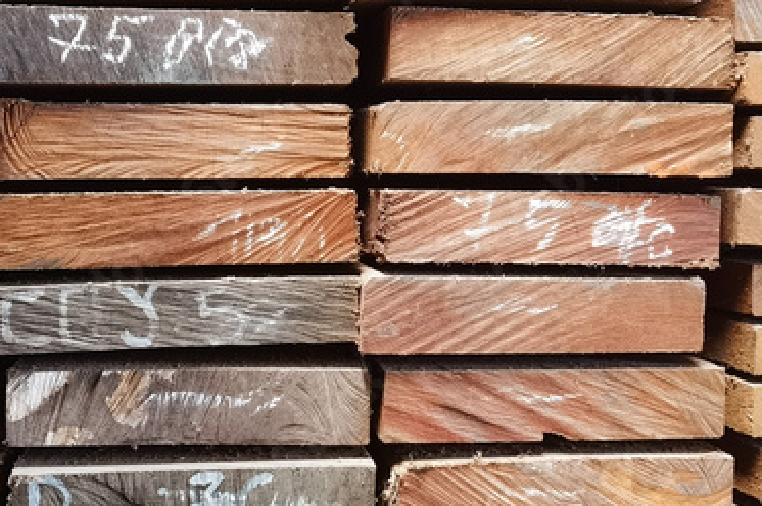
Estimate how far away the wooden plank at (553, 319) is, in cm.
65.9
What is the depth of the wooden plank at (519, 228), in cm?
66.0
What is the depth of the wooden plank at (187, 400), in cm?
65.5
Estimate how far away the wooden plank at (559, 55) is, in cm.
65.3
